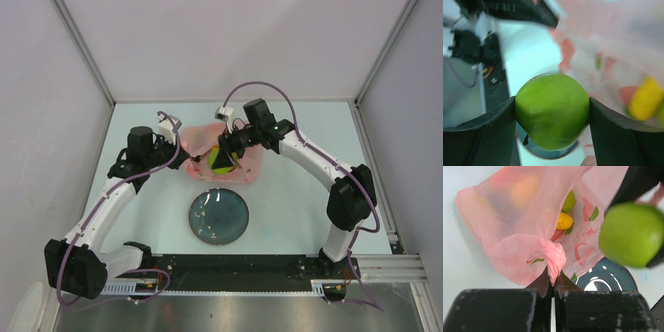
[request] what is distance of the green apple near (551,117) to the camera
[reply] 4.6 inches
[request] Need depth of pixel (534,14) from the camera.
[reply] 6.4 inches
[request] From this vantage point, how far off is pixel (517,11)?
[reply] 6.3 inches
